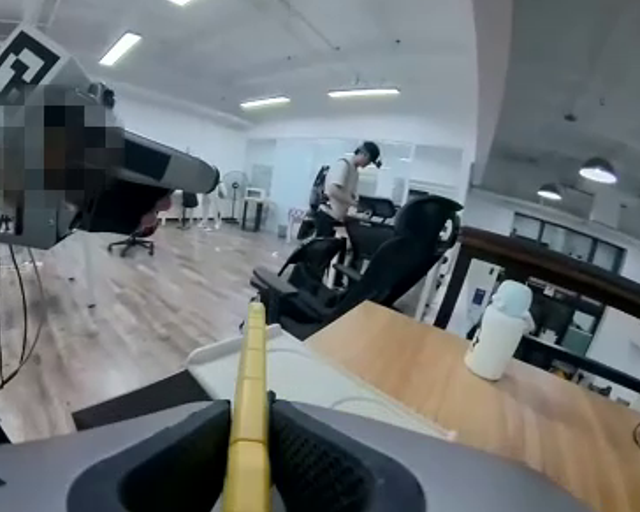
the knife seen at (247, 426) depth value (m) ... 0.08
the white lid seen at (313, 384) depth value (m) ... 0.26
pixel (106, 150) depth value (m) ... 0.13
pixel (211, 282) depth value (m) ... 2.66
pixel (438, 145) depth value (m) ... 4.66
